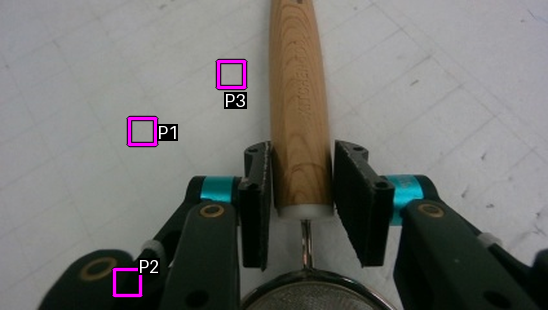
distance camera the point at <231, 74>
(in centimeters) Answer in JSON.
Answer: {"answer_cm": 13.0}
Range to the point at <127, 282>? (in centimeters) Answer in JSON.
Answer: {"answer_cm": 5.0}
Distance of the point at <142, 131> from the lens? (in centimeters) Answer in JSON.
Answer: {"answer_cm": 12.2}
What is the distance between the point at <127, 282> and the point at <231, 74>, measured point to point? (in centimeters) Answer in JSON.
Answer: {"answer_cm": 10.0}
